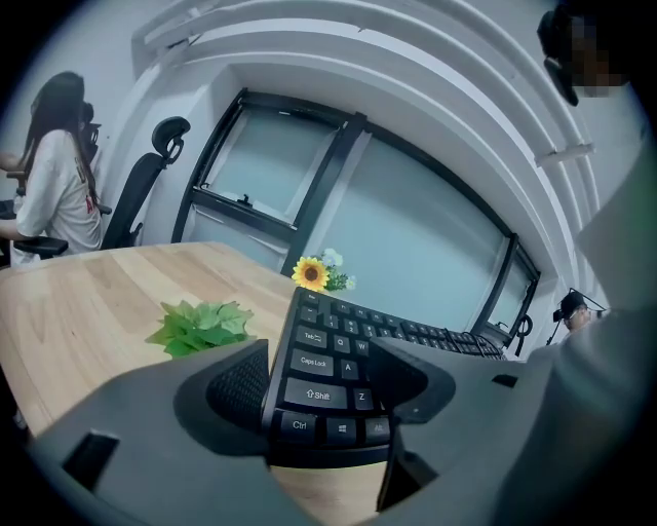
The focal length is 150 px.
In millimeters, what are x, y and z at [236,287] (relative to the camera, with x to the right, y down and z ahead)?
(-239, 65, 373)

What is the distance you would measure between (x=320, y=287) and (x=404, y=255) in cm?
78.5

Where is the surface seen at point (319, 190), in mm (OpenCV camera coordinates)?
(-39, -403, 811)

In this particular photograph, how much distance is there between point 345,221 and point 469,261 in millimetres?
1050

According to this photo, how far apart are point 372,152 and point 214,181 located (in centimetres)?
108.7

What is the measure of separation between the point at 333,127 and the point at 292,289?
980 millimetres

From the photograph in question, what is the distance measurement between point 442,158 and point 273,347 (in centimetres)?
128.3

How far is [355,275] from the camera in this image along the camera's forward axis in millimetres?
989

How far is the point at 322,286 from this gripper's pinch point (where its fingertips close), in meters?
0.296

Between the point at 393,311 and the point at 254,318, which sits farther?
the point at 393,311

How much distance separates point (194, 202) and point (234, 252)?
0.675 m

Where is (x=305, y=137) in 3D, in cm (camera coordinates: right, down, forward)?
(-13.6, -80.1, 81.8)

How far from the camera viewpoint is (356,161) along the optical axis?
857 millimetres

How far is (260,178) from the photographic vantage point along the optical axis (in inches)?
34.30

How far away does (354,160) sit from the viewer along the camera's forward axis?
854 millimetres

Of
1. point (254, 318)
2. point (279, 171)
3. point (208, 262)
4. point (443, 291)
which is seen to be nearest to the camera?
point (254, 318)

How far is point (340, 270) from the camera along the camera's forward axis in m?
0.982

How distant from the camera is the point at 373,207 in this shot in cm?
91.3

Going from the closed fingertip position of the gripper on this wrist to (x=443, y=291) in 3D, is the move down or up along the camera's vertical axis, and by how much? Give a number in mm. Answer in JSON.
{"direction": "down", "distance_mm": 165}

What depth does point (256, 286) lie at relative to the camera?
1.417ft

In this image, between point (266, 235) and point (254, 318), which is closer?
point (254, 318)

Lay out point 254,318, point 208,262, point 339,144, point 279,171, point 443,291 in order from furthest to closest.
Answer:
point 443,291
point 279,171
point 339,144
point 208,262
point 254,318

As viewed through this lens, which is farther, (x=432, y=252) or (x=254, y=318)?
(x=432, y=252)

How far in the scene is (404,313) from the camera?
1.038m

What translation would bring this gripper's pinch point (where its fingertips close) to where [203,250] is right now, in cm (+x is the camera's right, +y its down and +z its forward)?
(-45.0, -9.9, 35.8)

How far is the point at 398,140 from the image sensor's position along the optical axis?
0.782 meters

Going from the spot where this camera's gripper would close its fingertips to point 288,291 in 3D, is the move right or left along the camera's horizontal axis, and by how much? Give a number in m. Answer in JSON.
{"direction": "left", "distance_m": 0.135}
